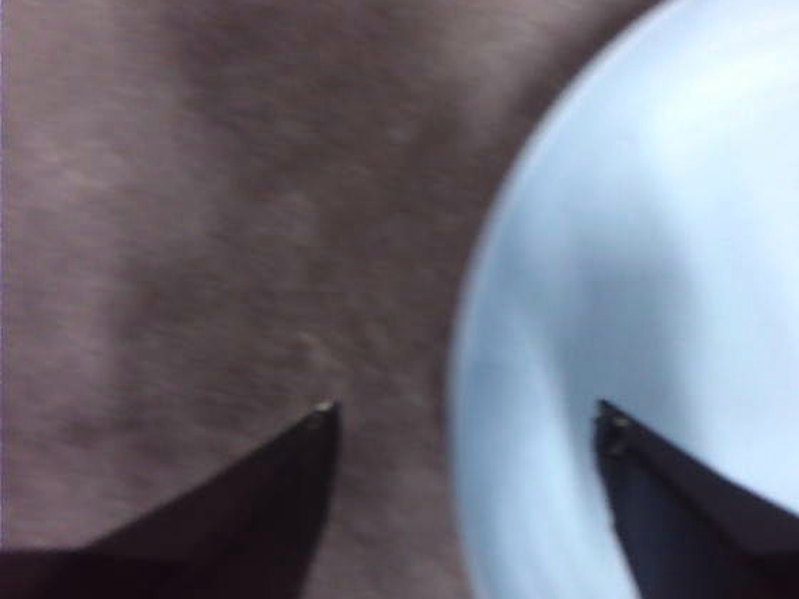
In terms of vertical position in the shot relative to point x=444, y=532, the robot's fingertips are further up.
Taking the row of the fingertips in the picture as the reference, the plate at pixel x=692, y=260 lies above it.
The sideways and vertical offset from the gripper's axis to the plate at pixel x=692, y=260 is 53 millimetres to the right and 25 millimetres up.
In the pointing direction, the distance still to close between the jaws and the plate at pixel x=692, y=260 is 31 millimetres.
